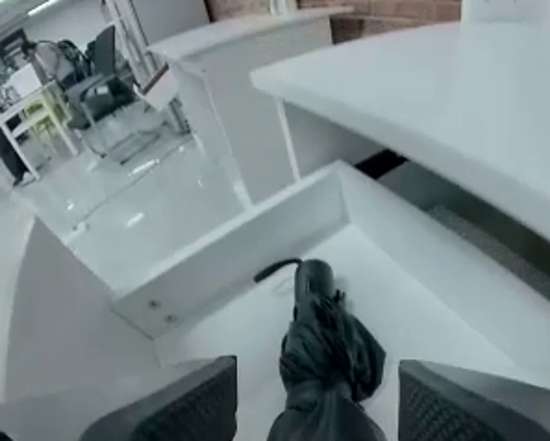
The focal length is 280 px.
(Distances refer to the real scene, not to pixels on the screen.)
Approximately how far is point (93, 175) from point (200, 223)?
1.347 meters

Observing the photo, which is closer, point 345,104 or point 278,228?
point 345,104

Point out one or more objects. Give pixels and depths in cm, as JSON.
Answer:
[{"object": "open white drawer", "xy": [480, 312], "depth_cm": 20.1}]

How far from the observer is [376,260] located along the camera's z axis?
299 mm

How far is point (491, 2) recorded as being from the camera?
0.973 feet

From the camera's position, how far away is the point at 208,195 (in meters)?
1.439

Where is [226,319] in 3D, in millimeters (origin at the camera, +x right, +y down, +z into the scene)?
(-55, 109, 299)

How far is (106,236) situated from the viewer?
1.411 meters

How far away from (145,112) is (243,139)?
7.702 ft

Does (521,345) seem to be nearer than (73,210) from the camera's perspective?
Yes

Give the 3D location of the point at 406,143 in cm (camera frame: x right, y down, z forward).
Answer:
(7.1, -4.3, 13.9)

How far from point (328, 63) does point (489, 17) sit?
35.5 cm

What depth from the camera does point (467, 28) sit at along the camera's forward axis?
28.0 centimetres

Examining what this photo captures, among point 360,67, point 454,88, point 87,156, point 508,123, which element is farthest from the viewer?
point 87,156

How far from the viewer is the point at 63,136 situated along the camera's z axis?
99.78 inches

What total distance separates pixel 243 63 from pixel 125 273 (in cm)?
99.1

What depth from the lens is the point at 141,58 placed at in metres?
1.731

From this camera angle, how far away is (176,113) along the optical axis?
2007 millimetres
